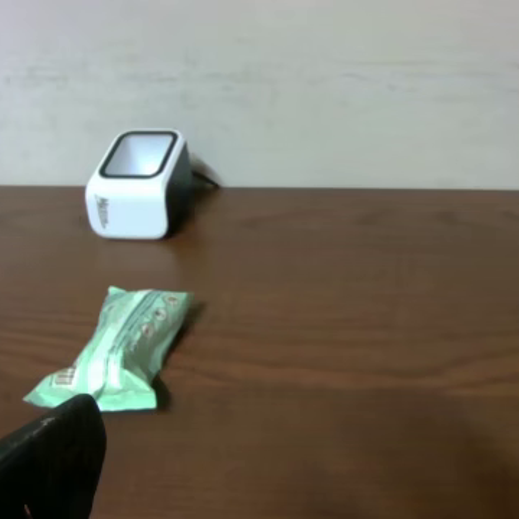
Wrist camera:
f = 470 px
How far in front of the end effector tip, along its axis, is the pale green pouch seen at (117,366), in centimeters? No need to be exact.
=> 16
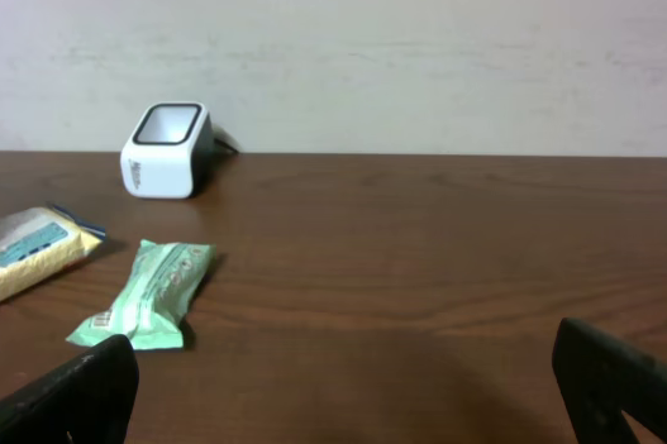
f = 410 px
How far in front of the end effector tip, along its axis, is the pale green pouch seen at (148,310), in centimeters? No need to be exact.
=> 16
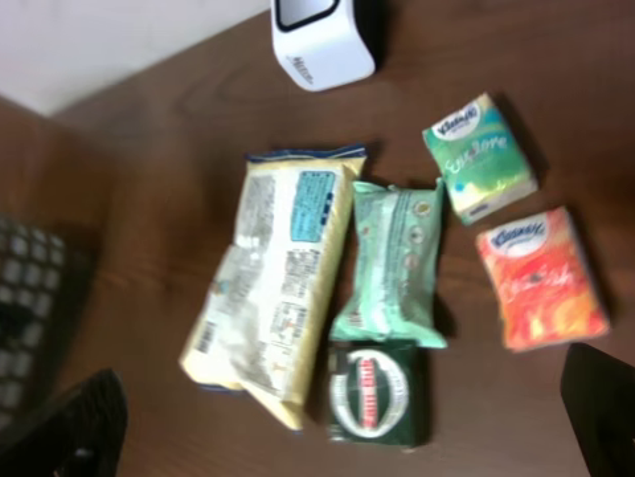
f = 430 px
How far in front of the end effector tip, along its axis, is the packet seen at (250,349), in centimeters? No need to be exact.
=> 19
